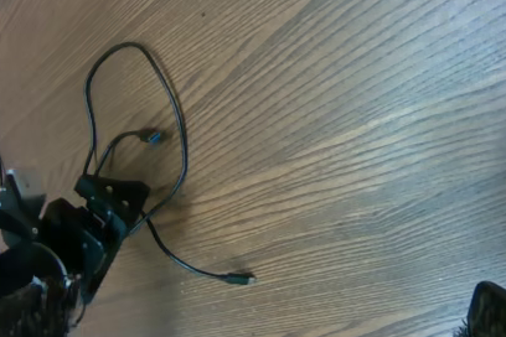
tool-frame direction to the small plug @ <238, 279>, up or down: Down
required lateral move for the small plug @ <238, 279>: Left
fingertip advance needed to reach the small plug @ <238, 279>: 26cm
